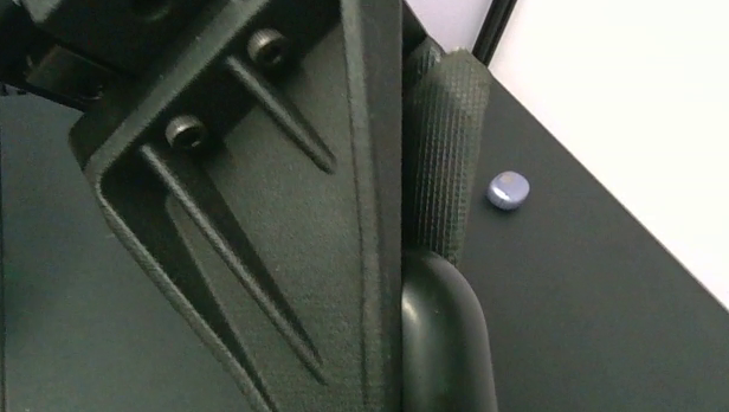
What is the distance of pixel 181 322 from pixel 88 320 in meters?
0.068

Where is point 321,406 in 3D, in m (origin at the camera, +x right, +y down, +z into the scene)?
(-0.007, 0.031, 0.081)

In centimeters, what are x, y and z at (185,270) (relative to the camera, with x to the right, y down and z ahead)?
(-3.1, 1.1, 9.2)

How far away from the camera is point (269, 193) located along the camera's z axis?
92 mm

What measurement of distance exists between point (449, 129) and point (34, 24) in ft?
0.248

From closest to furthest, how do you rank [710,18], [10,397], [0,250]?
[10,397], [0,250], [710,18]

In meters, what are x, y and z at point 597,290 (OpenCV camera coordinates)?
(0.266, 0.097, 0.570)

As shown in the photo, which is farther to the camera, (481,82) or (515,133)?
(515,133)

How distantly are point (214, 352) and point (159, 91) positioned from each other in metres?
0.046

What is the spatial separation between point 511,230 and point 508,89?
372 millimetres

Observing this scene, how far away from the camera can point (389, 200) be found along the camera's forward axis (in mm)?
85

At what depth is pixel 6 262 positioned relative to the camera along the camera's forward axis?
437 mm

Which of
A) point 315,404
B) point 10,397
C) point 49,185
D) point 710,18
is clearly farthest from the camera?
point 710,18

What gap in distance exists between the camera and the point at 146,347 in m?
0.412

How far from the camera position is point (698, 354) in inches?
21.07

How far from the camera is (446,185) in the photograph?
0.335 feet

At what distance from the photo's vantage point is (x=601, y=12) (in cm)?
70.6

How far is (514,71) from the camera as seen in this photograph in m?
0.870

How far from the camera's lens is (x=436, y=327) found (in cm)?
8.6

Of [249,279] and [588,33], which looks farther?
[588,33]

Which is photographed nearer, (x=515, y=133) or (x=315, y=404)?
(x=315, y=404)

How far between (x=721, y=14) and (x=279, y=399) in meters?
0.702
